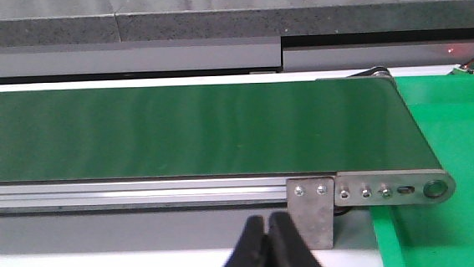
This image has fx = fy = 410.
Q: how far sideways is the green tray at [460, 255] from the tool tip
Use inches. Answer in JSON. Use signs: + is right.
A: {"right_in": 5.4}
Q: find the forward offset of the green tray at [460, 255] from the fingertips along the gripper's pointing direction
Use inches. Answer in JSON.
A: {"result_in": 6.1}
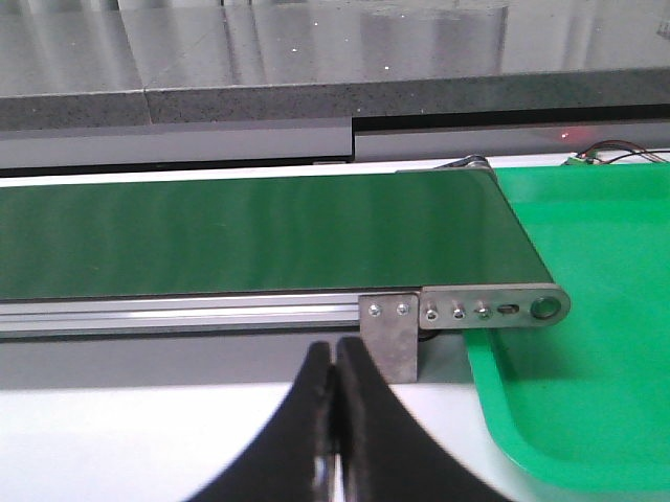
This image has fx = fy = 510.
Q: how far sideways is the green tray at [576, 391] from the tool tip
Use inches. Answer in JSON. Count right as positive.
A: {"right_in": 5.4}
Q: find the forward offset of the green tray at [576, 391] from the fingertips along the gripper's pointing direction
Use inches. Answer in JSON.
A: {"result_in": 6.1}
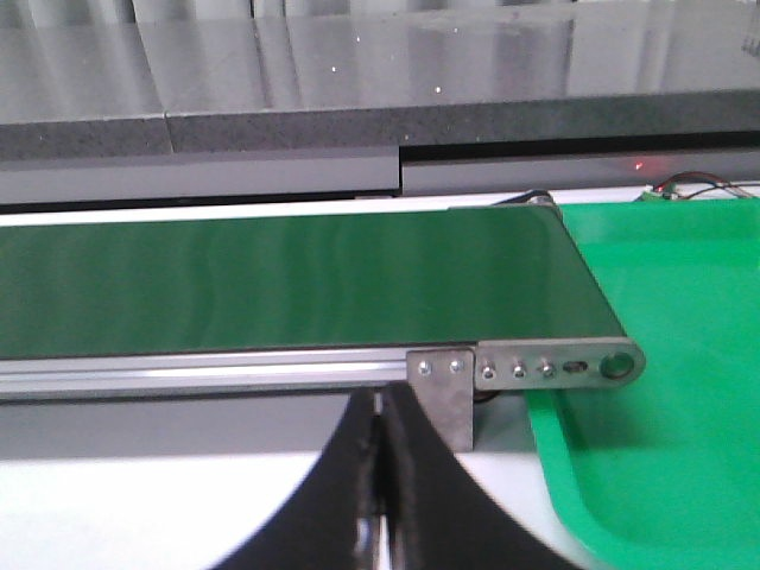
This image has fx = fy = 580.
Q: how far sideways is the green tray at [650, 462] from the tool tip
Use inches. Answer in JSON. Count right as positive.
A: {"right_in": 5.4}
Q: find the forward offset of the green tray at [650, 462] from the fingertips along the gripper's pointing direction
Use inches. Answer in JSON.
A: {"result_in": 6.0}
